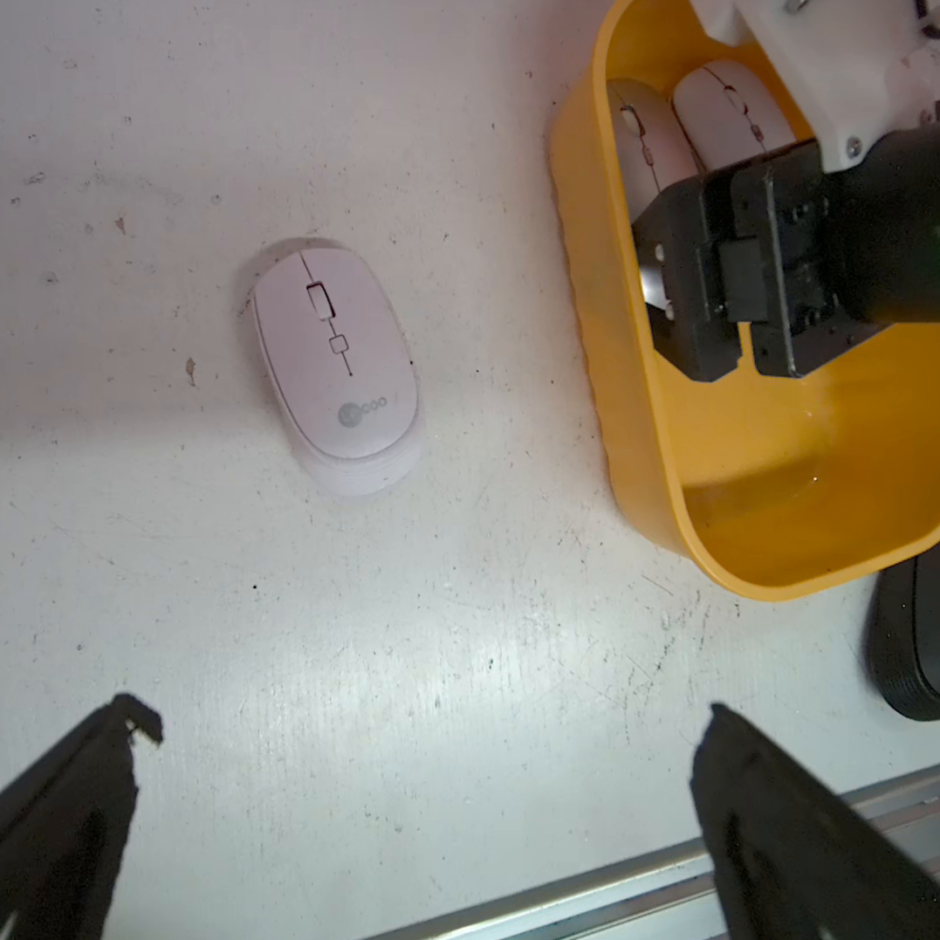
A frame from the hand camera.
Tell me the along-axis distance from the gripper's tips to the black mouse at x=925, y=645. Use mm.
158 millimeters along the approach axis.
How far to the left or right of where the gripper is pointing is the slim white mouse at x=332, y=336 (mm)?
32 millimeters to the left.
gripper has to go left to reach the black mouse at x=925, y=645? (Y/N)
N.
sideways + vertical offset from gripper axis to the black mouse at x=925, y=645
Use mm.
The gripper should go 268 millimeters to the right and 150 millimeters down.
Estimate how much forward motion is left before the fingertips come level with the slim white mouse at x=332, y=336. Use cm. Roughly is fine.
Roughly 16 centimeters.
